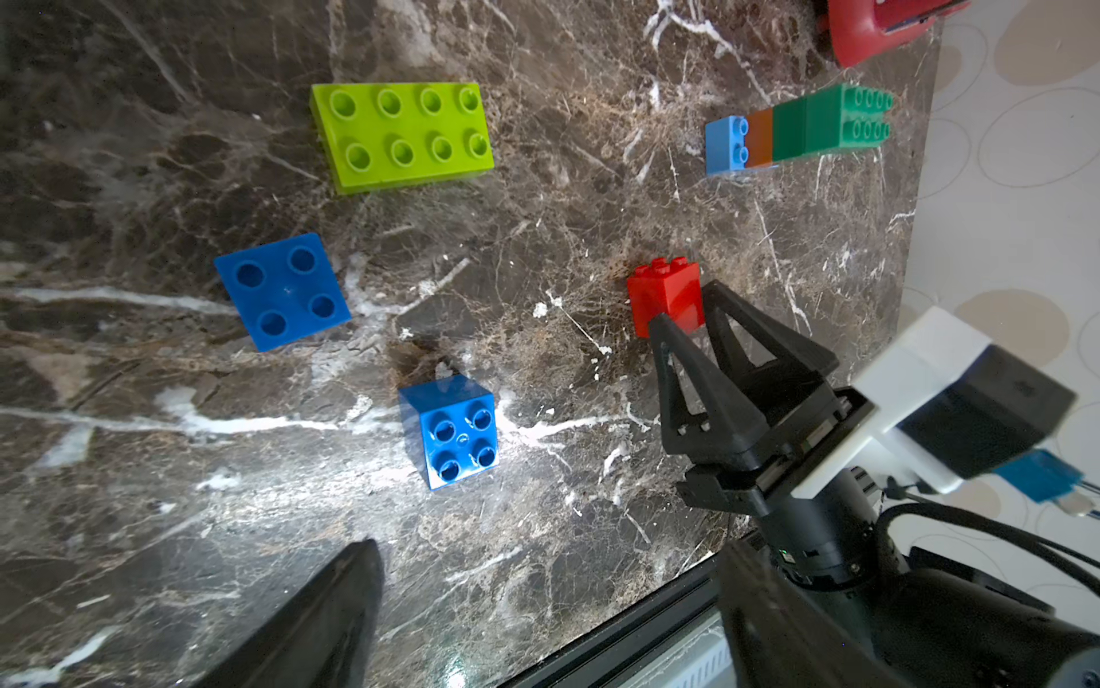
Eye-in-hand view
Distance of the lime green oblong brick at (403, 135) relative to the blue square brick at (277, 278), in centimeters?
6.8 centimeters
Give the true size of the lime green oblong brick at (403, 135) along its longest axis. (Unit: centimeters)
6.5 centimeters
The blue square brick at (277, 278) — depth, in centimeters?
13.3 centimeters
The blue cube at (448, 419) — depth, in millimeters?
151 millimeters
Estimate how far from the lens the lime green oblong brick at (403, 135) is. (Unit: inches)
5.8 inches
